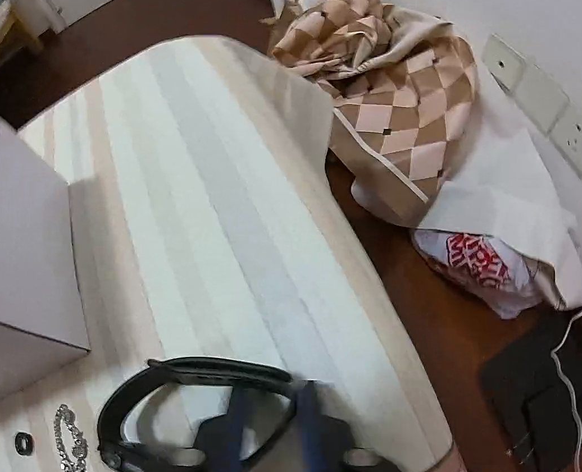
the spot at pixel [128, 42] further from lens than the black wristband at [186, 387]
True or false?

True.

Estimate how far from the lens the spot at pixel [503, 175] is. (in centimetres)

46.7 cm or so.

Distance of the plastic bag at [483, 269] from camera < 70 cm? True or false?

True.

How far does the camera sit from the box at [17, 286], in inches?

That's 4.2 in.

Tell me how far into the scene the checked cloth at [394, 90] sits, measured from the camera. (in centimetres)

Approximately 52.9 cm.

